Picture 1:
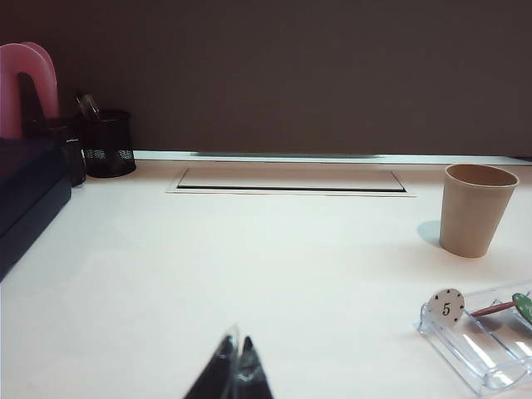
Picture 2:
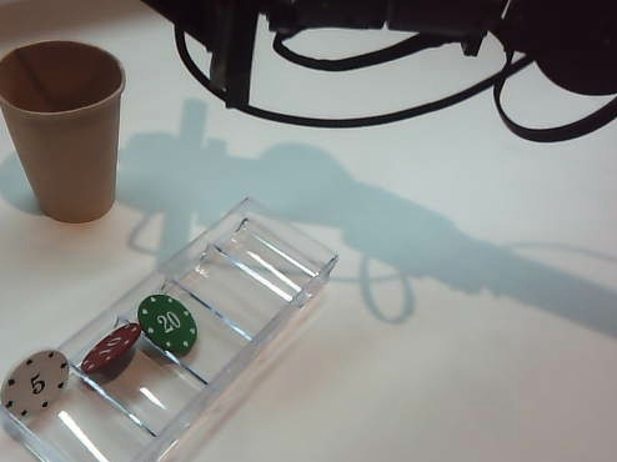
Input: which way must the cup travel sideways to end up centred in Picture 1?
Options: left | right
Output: left
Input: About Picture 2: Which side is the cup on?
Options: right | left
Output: left
